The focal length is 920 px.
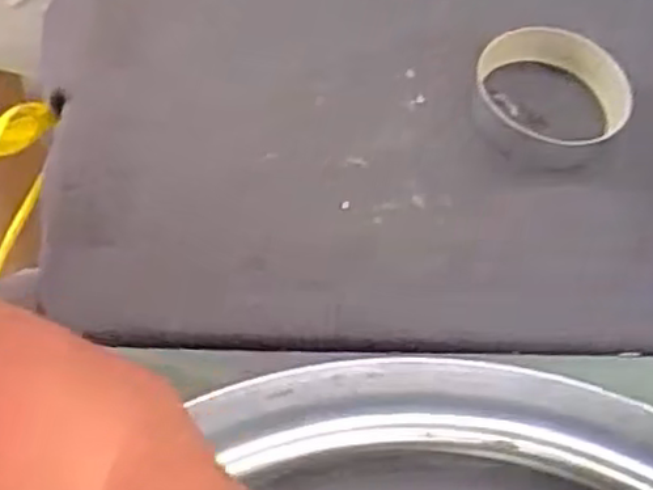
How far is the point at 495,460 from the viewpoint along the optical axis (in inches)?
10.59

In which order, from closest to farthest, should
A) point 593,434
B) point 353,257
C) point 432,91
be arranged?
point 593,434 → point 353,257 → point 432,91

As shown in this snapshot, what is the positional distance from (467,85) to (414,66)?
0.03 meters

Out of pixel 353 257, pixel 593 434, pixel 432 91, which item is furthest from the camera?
pixel 432 91

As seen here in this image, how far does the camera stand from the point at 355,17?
0.43 meters

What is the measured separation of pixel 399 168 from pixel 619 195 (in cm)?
9.3

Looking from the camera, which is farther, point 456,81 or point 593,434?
point 456,81

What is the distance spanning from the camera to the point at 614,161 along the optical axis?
1.289ft

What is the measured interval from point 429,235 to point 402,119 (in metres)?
0.06

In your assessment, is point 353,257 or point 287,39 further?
point 287,39

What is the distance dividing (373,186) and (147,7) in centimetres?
14.3

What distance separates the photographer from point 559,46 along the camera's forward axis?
15.96 inches

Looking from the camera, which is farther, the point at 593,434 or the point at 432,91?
the point at 432,91

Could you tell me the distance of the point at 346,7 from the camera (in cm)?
43.0

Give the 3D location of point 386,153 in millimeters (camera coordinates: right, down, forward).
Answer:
(25, -38, 384)

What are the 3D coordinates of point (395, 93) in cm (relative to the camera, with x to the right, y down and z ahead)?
(3.0, -6.5, 39.9)

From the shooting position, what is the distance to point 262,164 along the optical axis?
37.5cm

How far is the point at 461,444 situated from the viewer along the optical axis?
269 millimetres

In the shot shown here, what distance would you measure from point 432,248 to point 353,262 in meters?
0.03

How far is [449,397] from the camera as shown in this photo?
26.9 cm

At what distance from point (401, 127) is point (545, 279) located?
88 mm

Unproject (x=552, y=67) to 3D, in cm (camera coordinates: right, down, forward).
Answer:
(10.0, -7.8, 41.0)

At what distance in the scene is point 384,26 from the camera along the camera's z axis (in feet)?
1.40
